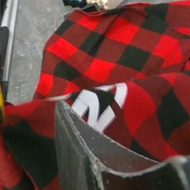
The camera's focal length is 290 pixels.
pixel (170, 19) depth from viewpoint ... 50.4 centimetres.
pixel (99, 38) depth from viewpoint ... 48.6 centimetres.
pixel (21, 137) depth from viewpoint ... 15.3 centimetres.
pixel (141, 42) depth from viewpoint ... 47.4 centimetres.
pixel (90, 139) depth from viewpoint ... 9.5 centimetres.
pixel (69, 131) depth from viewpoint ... 10.3 centimetres.
